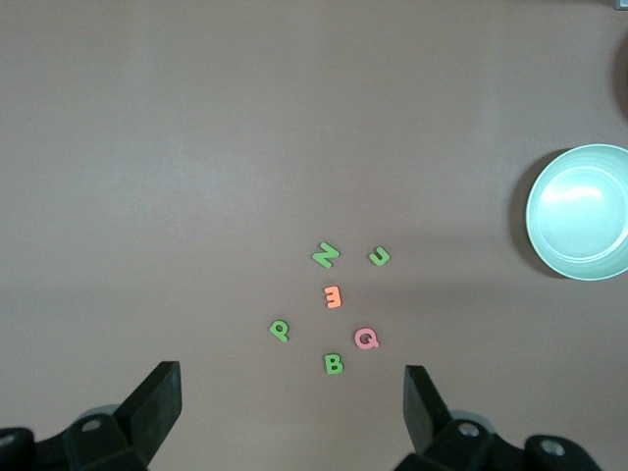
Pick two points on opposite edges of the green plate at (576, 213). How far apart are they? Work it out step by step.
Physical size ≈ 19.0 cm
Edges: (576, 148), (576, 279)
Size in the image = 279 − 148 = 131 px
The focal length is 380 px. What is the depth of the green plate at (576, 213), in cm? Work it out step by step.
Depth = focal length × physical size ÷ size in the image = 380 × 19.0 ÷ 131 = 55.1 cm
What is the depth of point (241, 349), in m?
0.592
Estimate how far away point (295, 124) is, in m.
0.563
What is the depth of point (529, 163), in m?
0.567
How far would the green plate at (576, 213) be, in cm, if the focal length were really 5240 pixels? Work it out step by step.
Depth = focal length × physical size ÷ size in the image = 5240 × 19.0 ÷ 131 = 760.0 cm
